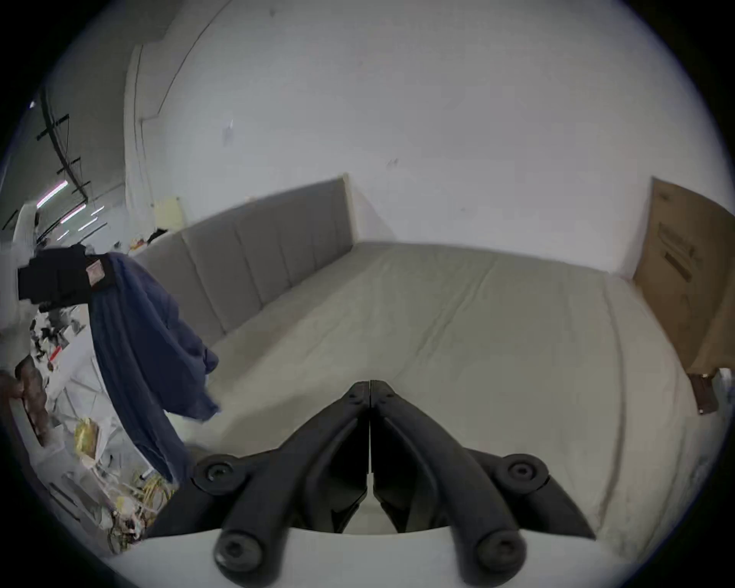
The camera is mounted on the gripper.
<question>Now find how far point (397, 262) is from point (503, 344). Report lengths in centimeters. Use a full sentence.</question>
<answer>The real-world distance between point (503, 344) and point (397, 262) is approximately 54.8 centimeters.</answer>
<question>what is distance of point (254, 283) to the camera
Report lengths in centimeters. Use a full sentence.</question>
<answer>In this image, the depth of point (254, 283) is roughly 67.2 centimeters.</answer>
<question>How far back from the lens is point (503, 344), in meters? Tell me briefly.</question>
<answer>The distance from the camera to point (503, 344) is 0.421 meters.</answer>
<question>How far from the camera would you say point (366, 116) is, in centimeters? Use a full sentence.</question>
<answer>From where the picture was taken, point (366, 116) is about 79.5 centimeters away.</answer>
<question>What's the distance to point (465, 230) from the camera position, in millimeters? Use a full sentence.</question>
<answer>Seen from the camera, point (465, 230) lies at a depth of 886 millimeters.</answer>
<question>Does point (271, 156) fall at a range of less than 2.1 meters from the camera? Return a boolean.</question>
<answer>True</answer>
